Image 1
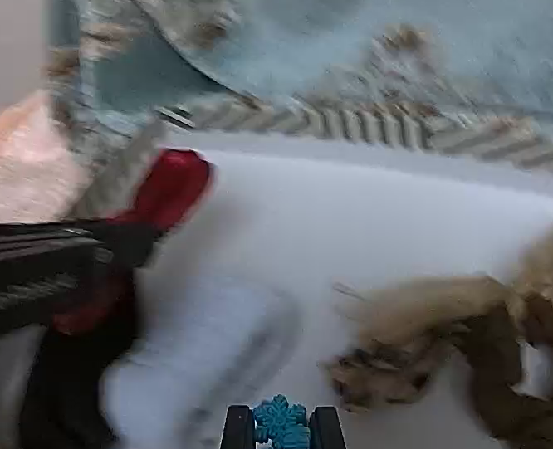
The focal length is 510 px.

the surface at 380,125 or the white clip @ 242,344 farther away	the surface at 380,125
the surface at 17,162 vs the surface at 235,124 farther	the surface at 17,162
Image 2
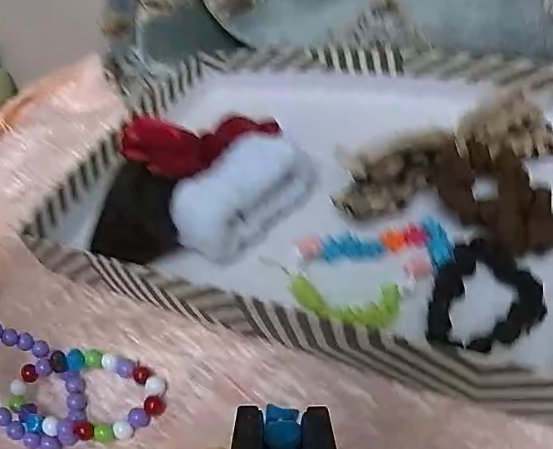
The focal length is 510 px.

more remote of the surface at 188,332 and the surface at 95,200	the surface at 95,200
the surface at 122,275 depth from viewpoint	25.8 centimeters
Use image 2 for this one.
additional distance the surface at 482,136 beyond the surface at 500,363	10.6 centimeters
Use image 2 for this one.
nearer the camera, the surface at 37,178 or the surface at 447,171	the surface at 447,171
